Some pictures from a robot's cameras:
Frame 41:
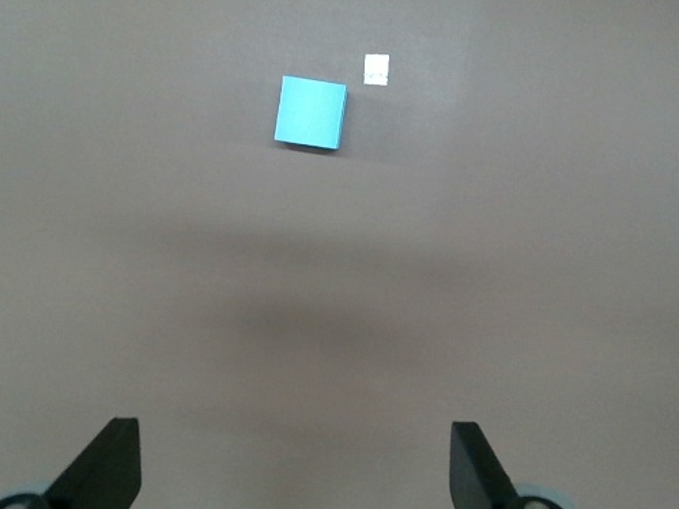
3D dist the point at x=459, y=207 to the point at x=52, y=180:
44 cm
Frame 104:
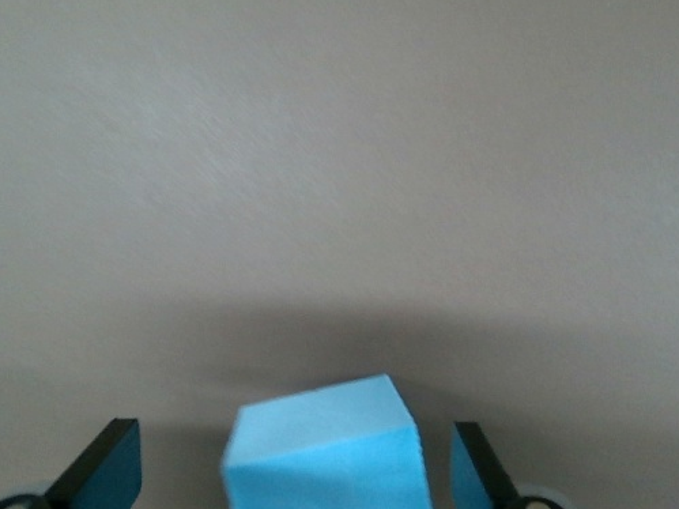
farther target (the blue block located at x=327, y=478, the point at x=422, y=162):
the point at x=422, y=162
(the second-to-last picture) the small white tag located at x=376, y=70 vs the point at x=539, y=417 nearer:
the small white tag located at x=376, y=70
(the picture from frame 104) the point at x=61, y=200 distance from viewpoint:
19 cm
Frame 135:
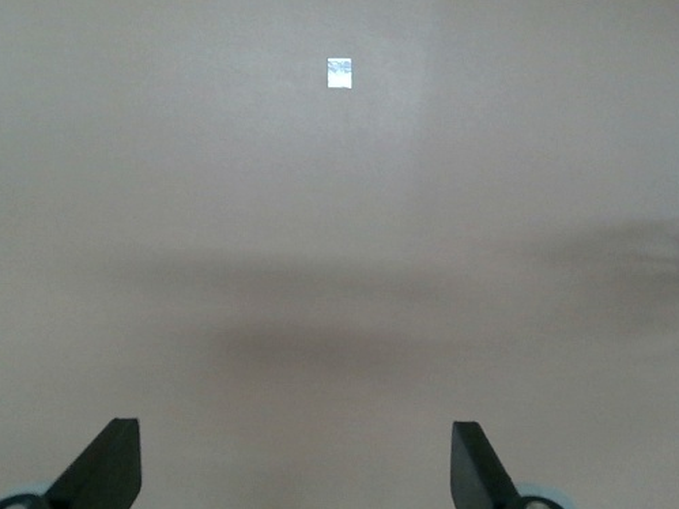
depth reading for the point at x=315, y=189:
56 cm
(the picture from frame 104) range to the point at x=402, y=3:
19 cm
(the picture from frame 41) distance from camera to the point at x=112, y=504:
13 cm
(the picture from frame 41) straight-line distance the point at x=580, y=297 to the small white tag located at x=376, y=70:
33 cm
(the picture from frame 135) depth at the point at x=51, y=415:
60 cm
